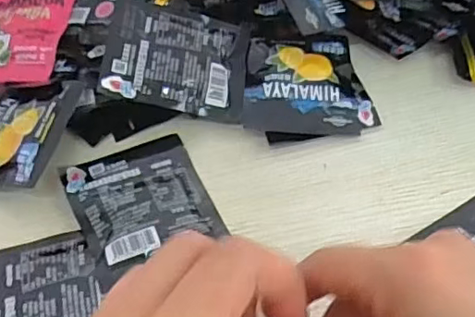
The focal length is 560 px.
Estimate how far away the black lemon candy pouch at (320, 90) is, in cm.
44.8
